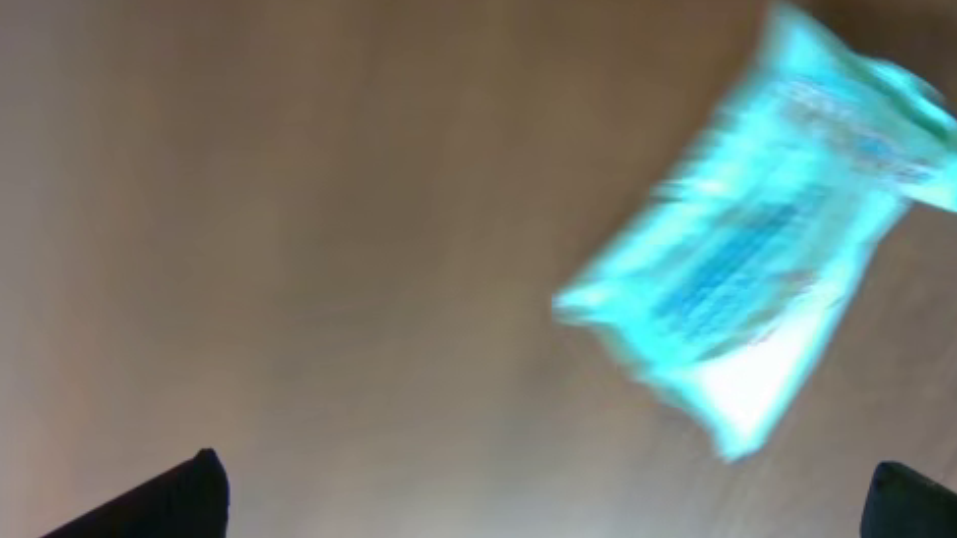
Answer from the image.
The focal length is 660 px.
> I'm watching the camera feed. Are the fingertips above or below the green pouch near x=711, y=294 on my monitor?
Below
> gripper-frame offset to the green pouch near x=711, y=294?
Right by 2.0 in / down by 1.1 in / forward by 4.4 in
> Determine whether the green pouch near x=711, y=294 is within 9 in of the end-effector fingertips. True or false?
True
